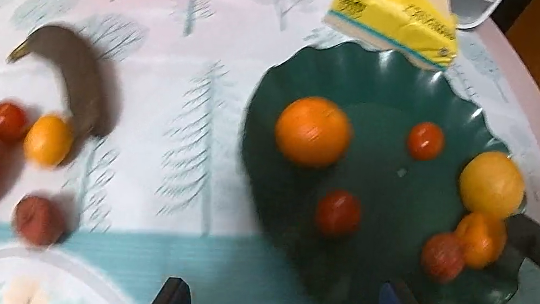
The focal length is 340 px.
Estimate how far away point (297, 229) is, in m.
0.188
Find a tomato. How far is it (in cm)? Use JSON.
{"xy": [338, 209], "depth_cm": 18.6}
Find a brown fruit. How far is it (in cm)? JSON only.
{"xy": [39, 221], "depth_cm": 14.5}
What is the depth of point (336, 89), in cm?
25.3
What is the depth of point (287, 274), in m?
0.192
